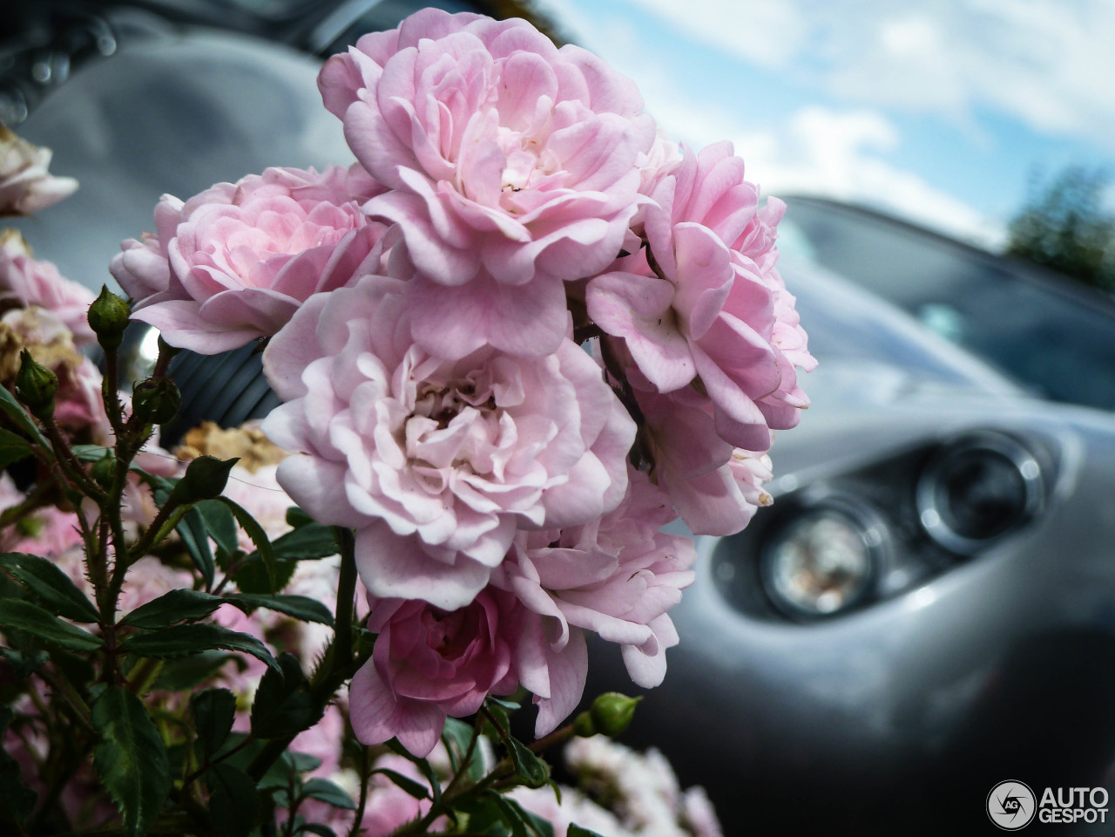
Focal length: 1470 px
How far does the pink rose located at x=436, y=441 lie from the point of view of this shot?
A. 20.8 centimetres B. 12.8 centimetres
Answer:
A
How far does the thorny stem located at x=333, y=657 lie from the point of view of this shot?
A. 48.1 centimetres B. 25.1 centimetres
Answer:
B
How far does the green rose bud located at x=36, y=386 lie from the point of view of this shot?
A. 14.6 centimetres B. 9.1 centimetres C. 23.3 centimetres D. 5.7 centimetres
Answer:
C
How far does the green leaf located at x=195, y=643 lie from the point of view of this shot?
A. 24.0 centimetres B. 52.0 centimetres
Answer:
A
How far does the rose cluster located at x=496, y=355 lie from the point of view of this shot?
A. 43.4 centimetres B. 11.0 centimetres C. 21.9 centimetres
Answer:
C
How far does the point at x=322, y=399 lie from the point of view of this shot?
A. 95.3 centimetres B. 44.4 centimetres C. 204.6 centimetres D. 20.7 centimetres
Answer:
D
